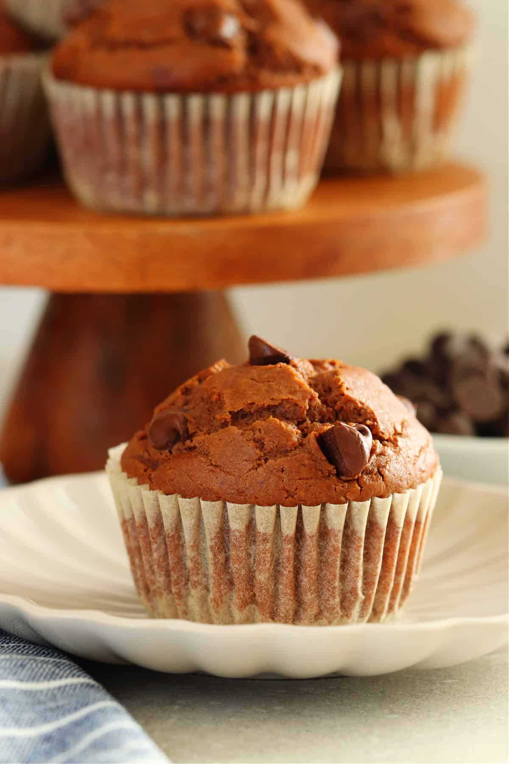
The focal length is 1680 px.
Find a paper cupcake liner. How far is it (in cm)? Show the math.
Position in the image: (271, 554)
Opposite edges: (127, 549), (420, 561)
Size in pixels = √((420 − 127)² + (561 − 549)²) = 293 px
Actual size ≈ 6.3 cm
Depth = focal length × actual size ÷ size in pixels = 1680 × 6.3 ÷ 293 = 36.1 cm
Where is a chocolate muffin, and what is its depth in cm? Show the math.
Position in the image: (276, 495)
Opposite edges: (118, 511), (439, 479)
Size in pixels = √((439 − 118)² + (511 − 479)²) = 323 px
Actual size ≈ 6.9 cm
Depth = focal length × actual size ÷ size in pixels = 1680 × 6.9 ÷ 323 = 35.9 cm
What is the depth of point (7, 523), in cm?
41.1
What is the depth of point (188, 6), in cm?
46.9
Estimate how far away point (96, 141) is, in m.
0.48
